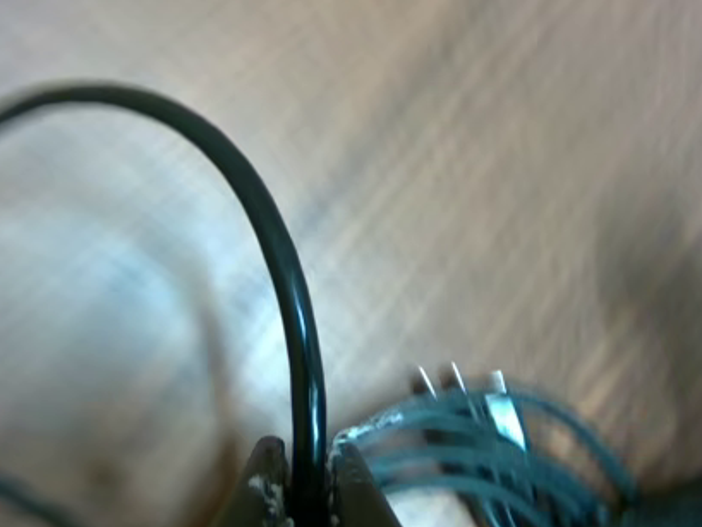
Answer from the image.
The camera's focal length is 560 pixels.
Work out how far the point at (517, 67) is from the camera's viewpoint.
0.205 metres
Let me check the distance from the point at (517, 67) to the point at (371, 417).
0.134 metres
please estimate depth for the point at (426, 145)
0.186 metres
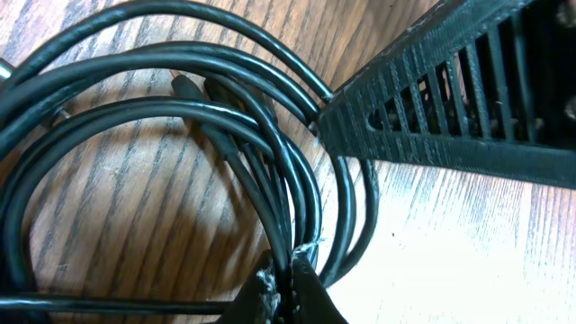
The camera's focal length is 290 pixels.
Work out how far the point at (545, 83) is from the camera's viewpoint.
0.072 metres
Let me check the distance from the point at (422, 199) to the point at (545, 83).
0.101 metres
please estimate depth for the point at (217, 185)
0.123 metres
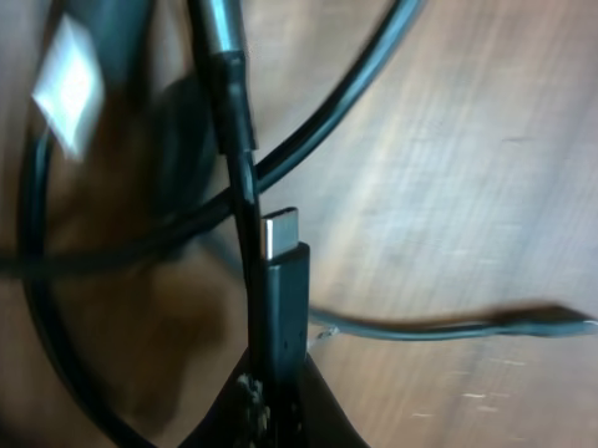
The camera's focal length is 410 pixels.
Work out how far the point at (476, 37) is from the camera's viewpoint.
0.109 metres
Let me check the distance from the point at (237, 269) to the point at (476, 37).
0.088 metres
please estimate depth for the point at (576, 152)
0.132 metres
